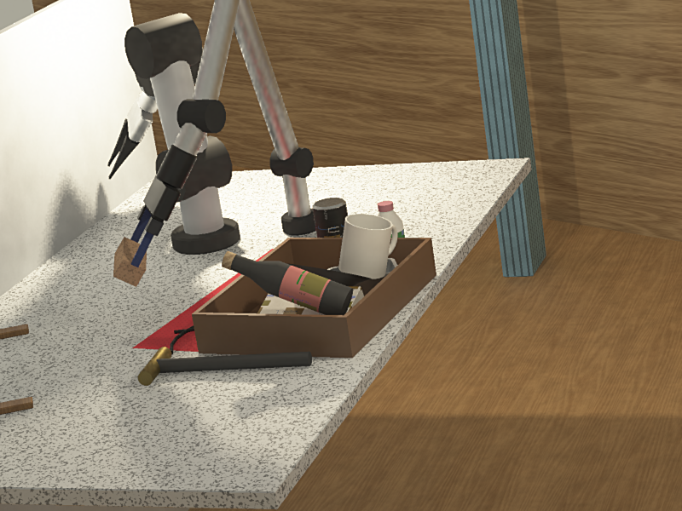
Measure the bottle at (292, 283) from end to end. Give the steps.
Physical size ≈ 23.6 cm
Endpoints: (224, 258), (349, 305)
Size in the image = √((349 - 224)² + (305 - 258)²) = 134 px
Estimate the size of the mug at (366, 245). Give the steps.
Physical size ≈ 9.7 cm
Endpoints: (341, 242), (393, 250)
Size in the image = √((393 - 341)² + (250 - 242)²) = 53 px
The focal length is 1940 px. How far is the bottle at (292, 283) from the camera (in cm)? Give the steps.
Distance = focal length · physical size / size in the image = 1940 · 23.6 / 134 = 341.7 cm
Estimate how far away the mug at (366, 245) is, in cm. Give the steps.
Distance = focal length · physical size / size in the image = 1940 · 9.7 / 53 = 355.1 cm
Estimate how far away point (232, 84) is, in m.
7.493
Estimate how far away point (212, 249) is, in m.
3.974
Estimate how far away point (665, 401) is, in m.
4.924
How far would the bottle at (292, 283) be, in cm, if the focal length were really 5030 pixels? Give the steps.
Distance = focal length · physical size / size in the image = 5030 · 23.6 / 134 = 885.9 cm
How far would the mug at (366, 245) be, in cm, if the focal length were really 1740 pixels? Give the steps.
Distance = focal length · physical size / size in the image = 1740 · 9.7 / 53 = 318.5 cm
